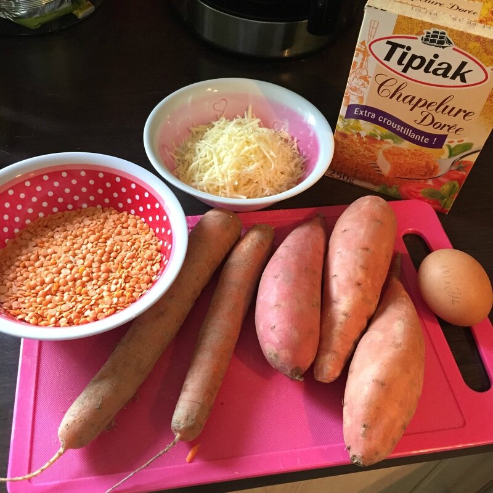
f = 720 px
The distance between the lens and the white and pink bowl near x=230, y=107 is 60.0 cm.
